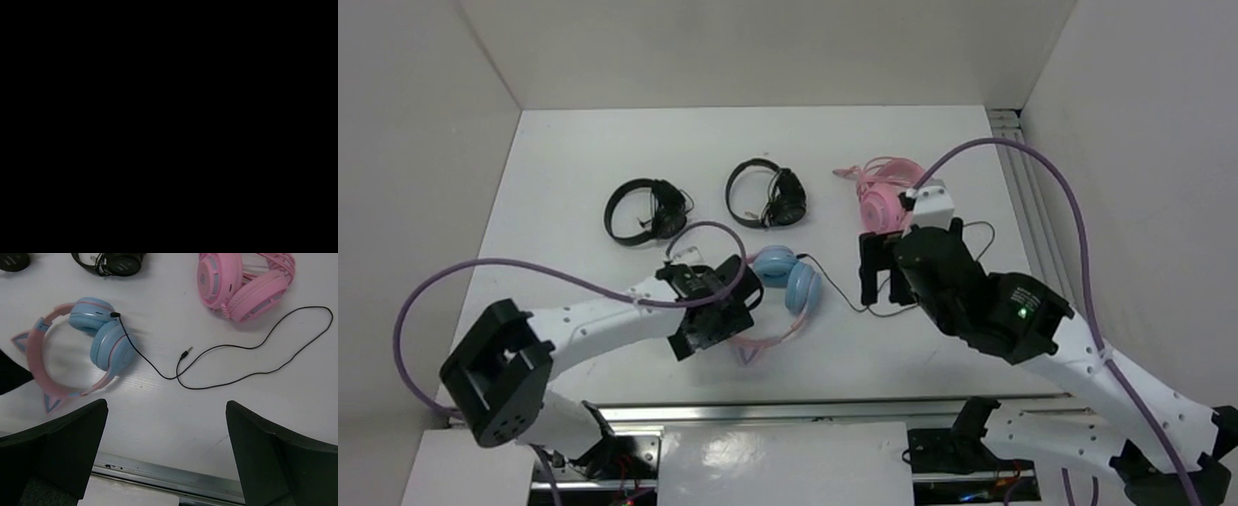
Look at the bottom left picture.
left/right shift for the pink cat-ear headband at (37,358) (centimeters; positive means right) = -26
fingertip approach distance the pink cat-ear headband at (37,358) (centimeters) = 20
